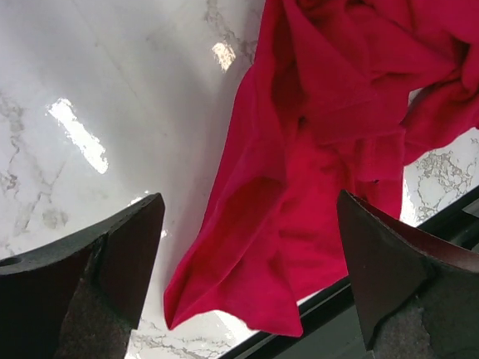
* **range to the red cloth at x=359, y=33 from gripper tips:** 9.9 centimetres
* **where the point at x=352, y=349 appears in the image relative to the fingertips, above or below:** below
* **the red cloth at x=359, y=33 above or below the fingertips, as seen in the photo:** above
